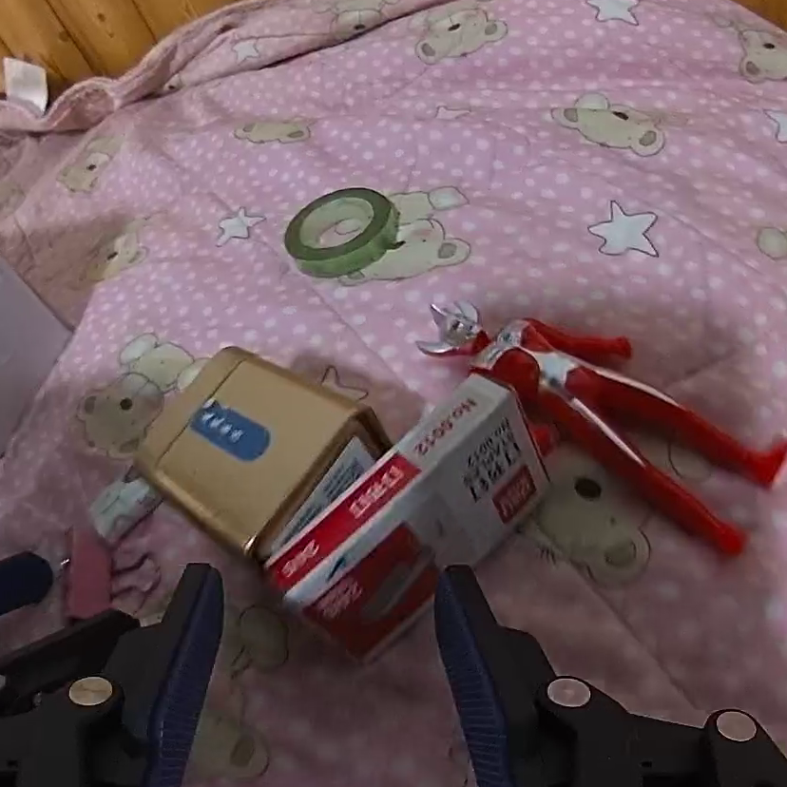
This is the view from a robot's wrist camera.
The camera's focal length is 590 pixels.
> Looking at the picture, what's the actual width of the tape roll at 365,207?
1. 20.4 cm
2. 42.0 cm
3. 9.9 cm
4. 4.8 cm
4
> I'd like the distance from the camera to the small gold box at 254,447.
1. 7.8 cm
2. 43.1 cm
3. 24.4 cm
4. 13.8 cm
4
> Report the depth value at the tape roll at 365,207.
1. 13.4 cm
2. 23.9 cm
2
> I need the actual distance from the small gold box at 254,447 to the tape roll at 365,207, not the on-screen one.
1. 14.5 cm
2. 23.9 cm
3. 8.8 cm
1
